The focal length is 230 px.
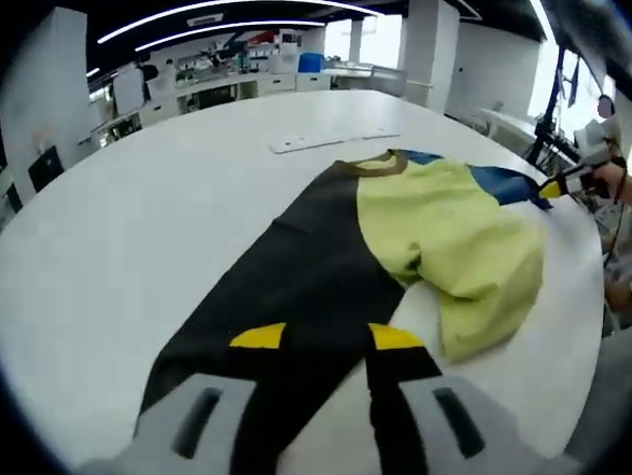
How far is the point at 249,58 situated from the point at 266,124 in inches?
233.51

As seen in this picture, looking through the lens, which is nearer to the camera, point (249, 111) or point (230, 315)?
point (230, 315)

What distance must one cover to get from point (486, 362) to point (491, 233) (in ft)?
0.365

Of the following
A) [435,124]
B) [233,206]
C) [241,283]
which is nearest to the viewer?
[241,283]

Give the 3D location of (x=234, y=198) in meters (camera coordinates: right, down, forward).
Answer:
(-0.105, -0.049, 0.274)

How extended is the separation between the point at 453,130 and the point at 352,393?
2.469 ft

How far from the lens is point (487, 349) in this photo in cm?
13.2

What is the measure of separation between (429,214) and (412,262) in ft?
0.307

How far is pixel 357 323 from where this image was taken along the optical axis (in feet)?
0.514

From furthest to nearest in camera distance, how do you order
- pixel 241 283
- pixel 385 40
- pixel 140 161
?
pixel 385 40, pixel 140 161, pixel 241 283

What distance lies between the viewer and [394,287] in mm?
179

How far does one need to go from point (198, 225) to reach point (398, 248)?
219mm

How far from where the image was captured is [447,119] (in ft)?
2.263

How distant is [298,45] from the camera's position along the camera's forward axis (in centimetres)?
383.2

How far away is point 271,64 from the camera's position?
191.5 cm

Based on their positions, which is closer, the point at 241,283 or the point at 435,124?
the point at 241,283

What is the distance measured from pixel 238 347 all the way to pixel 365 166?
0.995ft

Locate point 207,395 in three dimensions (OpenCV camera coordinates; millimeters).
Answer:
(-36, 51, 54)

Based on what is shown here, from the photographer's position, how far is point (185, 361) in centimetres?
12.9

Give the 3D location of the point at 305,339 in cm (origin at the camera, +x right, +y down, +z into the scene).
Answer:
(-0.8, 7.2, 14.8)

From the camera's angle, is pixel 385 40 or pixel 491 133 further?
pixel 385 40

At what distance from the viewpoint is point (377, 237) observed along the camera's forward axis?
21.9cm

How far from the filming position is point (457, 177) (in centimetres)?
28.3
